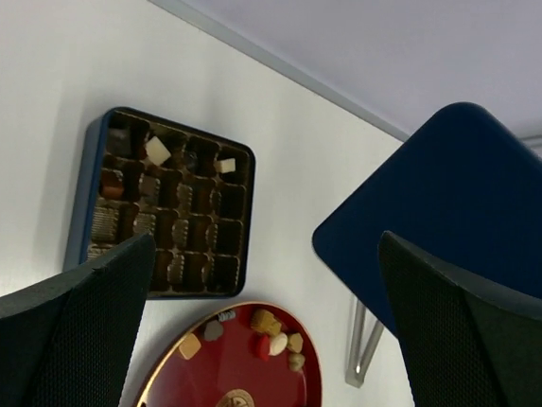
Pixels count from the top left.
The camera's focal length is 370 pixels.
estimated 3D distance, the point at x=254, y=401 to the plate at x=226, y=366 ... 7.5 cm
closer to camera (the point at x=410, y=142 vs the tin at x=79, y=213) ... the point at x=410, y=142
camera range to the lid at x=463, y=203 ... 25.2 cm
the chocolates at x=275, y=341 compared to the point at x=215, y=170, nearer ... the point at x=215, y=170
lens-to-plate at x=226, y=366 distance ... 47.8 cm
